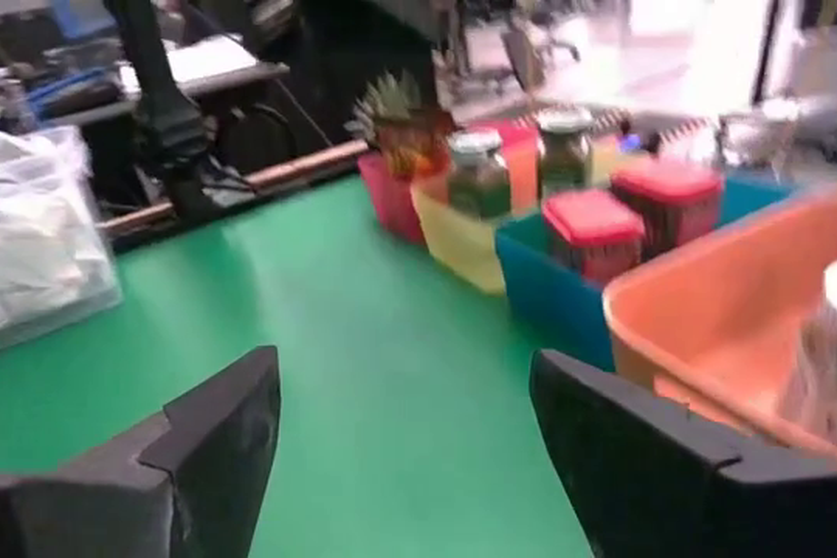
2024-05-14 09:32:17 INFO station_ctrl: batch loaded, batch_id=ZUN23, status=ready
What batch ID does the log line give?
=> ZUN23
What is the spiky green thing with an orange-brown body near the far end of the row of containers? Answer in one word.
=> Pineapple
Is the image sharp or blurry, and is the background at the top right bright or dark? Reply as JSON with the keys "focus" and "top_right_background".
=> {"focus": "blurry", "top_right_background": "bright"}
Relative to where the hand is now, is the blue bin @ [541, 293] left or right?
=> right
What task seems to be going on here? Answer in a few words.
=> Sorting items into bins
